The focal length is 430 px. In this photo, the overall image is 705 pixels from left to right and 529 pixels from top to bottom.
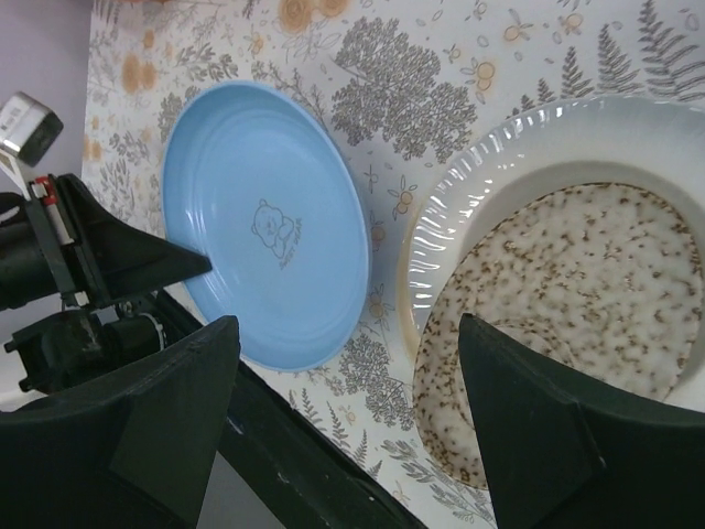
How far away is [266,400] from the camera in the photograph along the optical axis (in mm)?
447

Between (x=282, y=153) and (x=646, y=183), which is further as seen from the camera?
(x=282, y=153)

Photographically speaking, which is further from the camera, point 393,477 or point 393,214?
point 393,477

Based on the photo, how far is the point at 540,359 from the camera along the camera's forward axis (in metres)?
0.101

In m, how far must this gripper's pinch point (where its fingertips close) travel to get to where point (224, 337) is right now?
0.042

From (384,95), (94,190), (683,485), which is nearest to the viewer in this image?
(683,485)

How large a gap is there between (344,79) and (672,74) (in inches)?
8.25

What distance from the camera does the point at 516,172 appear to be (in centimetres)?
22.6

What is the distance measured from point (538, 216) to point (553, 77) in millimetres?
83

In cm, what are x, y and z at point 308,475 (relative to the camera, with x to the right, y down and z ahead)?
(-4.3, 20.1, 42.1)

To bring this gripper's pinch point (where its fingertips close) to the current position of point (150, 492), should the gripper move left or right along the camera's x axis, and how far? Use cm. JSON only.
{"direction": "left", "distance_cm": 3.9}

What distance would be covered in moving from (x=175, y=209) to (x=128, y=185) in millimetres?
269

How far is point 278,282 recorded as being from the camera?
12.42 inches

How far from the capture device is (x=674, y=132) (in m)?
0.181

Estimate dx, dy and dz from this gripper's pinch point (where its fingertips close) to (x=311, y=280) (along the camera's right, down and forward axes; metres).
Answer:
(-0.027, -0.012, 0.145)

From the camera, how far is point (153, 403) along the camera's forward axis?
8.6 centimetres

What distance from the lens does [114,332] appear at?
49.8 cm

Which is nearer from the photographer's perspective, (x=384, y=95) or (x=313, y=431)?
(x=384, y=95)

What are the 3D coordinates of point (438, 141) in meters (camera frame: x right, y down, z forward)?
(0.058, -0.086, 0.292)

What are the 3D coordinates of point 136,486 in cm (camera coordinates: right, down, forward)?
(-4.0, 4.0, 7.9)

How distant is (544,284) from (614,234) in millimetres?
41

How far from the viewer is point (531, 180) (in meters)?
0.226

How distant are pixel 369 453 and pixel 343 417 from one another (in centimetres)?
3.7

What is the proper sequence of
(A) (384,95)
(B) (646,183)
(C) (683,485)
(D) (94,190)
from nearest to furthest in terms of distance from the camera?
(C) (683,485) < (B) (646,183) < (A) (384,95) < (D) (94,190)

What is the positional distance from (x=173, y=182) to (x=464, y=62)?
0.228 metres

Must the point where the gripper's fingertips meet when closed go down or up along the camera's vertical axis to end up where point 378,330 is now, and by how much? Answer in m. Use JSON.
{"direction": "down", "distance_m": 0.029}

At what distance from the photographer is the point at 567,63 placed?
0.786 ft
